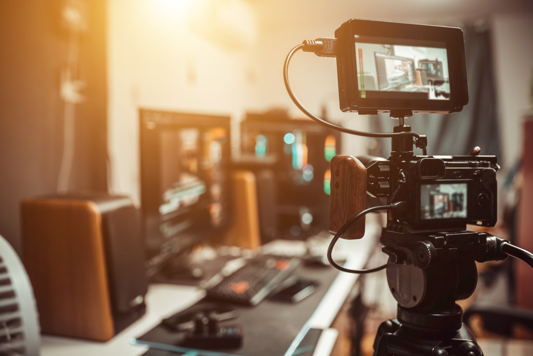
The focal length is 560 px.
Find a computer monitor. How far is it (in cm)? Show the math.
Position in the image: (182, 181)
Opposite edges: (163, 266), (188, 114)
Apparent size = √((188 - 163)² + (266 - 114)²) = 154 px
True size ≈ 33.8 cm
Distance = focal length · true size / apparent size = 560 · 33.8 / 154 = 122.9 cm
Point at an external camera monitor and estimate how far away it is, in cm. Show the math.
Position in the image: (400, 68)
Opposite edges: (337, 61), (465, 74)
Apparent size = √((465 - 337)² + (74 - 61)²) = 129 px
True size ≈ 16.3 cm
Distance = focal length · true size / apparent size = 560 · 16.3 / 129 = 70.8 cm
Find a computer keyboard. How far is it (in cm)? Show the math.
Position in the image: (254, 279)
Opposite edges: (208, 295), (299, 259)
Apparent size = √((299 - 208)² + (295 - 259)²) = 98 px
True size ≈ 20.3 cm
Distance = focal length · true size / apparent size = 560 · 20.3 / 98 = 116.0 cm
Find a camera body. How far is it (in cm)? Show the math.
Position in the image: (417, 187)
Opposite edges: (331, 193), (496, 192)
Apparent size = √((496 - 331)² + (193 - 192)²) = 165 px
True size ≈ 20.2 cm
Distance = focal length · true size / apparent size = 560 · 20.2 / 165 = 68.6 cm
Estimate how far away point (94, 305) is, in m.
0.952
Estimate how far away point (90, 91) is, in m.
1.322
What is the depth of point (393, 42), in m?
0.704
